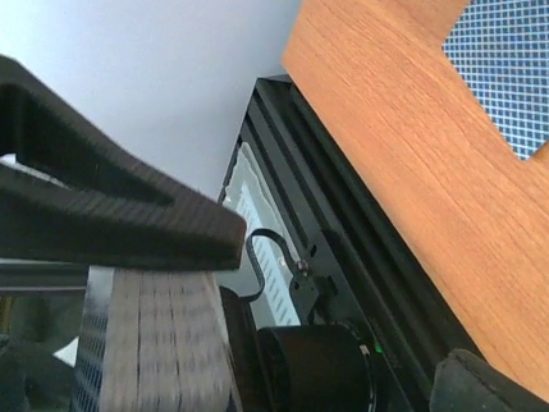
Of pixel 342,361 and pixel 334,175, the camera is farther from pixel 334,175.
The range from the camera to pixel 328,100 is 364 mm.
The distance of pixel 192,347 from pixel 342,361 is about 234 mm.
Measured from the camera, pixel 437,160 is 265 mm away.
